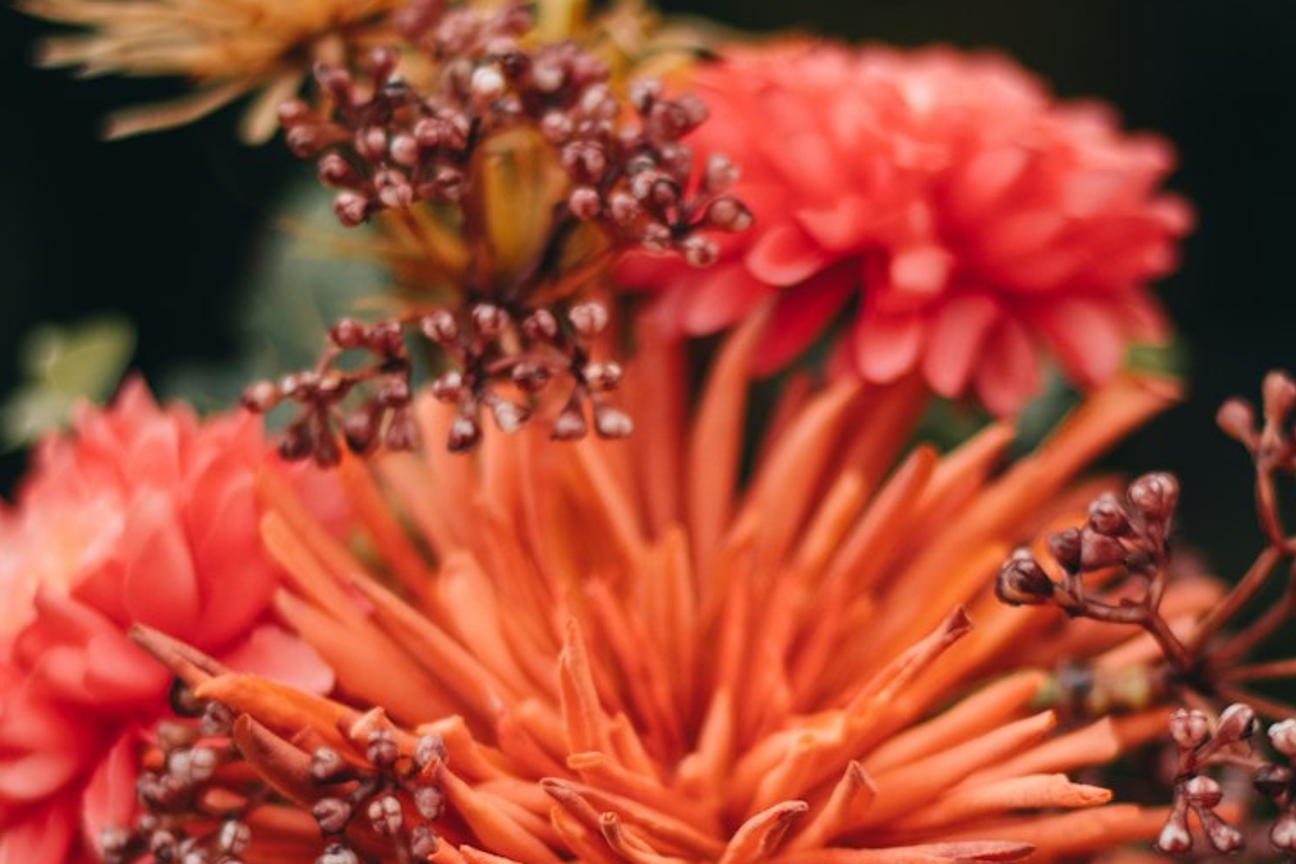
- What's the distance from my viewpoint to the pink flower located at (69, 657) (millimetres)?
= 296
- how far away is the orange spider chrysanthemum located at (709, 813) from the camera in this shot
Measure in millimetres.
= 295
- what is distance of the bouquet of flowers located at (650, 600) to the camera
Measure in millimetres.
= 312
